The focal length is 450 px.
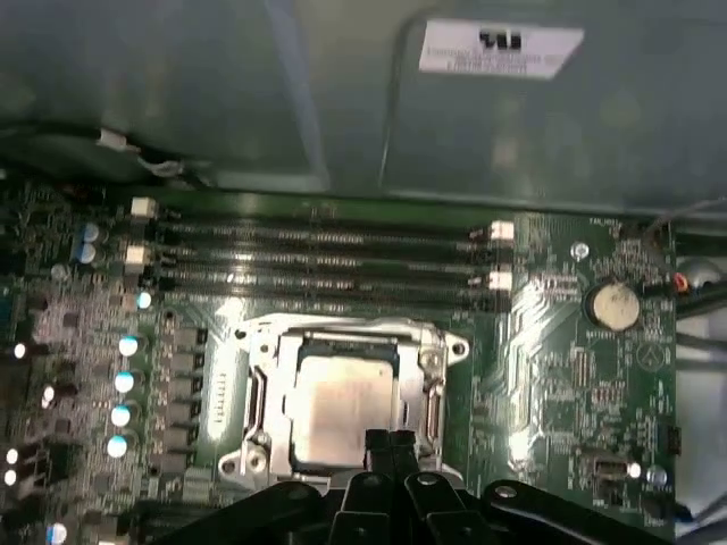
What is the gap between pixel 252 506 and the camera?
0.101 m

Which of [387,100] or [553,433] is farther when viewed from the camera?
[553,433]

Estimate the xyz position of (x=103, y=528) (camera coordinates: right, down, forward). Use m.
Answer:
(-0.099, 0.097, 0.172)

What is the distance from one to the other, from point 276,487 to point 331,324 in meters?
0.090

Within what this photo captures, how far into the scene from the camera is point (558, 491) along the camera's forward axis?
189 millimetres

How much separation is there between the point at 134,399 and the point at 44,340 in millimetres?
47

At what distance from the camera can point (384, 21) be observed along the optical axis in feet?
0.279

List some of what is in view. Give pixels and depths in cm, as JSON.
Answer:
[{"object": "cpu cover", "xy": [347, 336], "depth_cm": 19.1}, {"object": "coin battery", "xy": [616, 305], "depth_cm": 19.1}, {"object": "white sticker", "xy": [499, 48], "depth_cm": 9.0}]

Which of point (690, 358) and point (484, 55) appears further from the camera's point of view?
point (690, 358)

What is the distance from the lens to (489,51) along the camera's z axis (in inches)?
3.62

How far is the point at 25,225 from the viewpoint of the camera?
198 millimetres

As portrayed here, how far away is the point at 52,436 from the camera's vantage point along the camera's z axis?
189 millimetres

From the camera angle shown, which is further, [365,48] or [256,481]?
[256,481]

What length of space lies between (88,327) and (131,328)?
19 millimetres

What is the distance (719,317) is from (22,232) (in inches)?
12.80

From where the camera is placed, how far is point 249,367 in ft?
0.628

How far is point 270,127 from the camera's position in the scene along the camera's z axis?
0.465 feet

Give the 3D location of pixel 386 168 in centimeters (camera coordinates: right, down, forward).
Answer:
(1.0, -4.0, 16.6)
